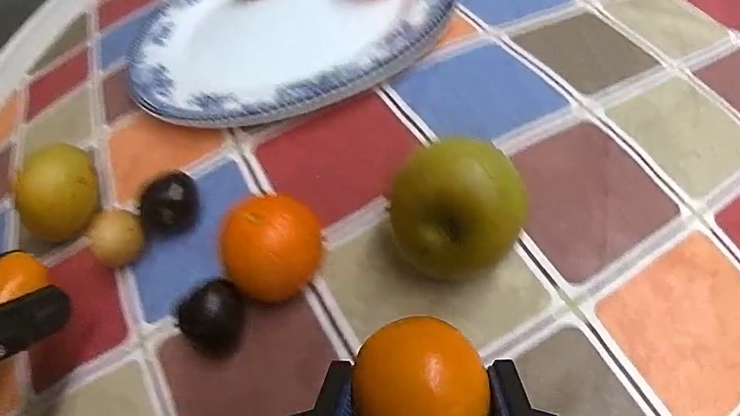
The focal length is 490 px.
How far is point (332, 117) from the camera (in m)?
0.232
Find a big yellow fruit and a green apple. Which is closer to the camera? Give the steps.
Big yellow fruit: pixel (57, 183), depth ≈ 18.0 cm
Green apple: pixel (459, 197), depth ≈ 15.0 cm
Comparison: 15.0 < 18.0
Closer to the camera: green apple
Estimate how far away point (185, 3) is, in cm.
29.8
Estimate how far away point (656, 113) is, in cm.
22.2
